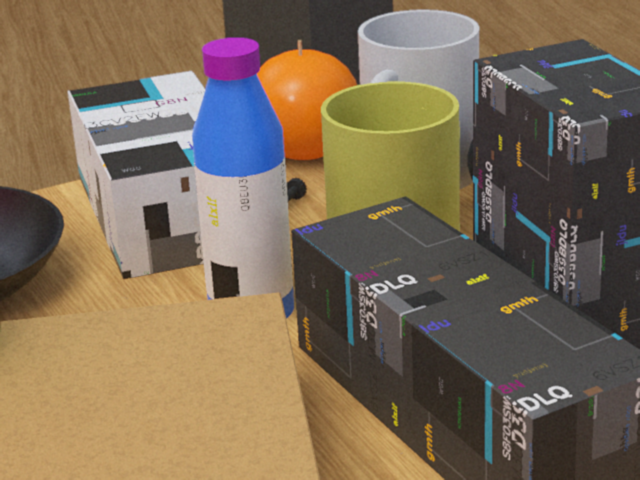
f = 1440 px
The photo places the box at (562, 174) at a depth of 66.5 cm.
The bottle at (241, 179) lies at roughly 77.4 cm from the camera.
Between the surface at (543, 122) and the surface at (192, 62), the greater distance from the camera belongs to the surface at (192, 62).
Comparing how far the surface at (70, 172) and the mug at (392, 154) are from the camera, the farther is the surface at (70, 172).
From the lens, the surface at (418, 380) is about 67.9 cm away.
